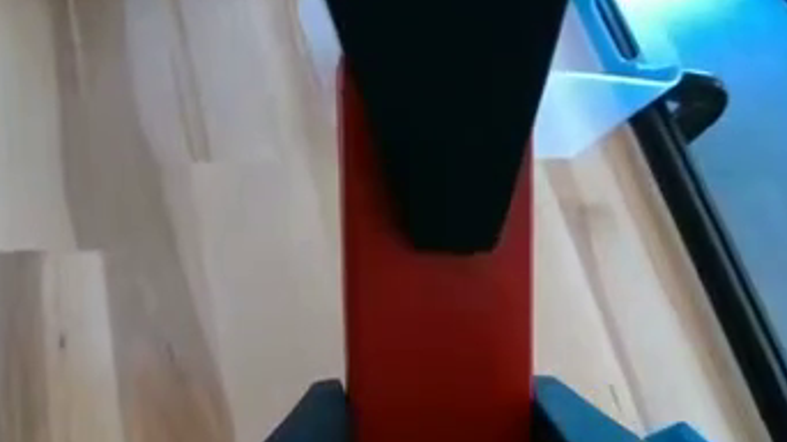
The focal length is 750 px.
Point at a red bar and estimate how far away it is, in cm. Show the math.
Position in the image: (440, 341)
Opposite edges: (349, 346), (531, 345)
Size in pixels = √((531 - 349)² + (346 - 345)²) = 182 px
Actual size ≈ 2.3 cm
Depth = focal length × actual size / size in pixels = 750 × 2.3 / 182 = 9.5 cm
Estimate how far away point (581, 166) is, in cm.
48.1
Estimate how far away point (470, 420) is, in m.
0.095
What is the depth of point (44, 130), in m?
0.335
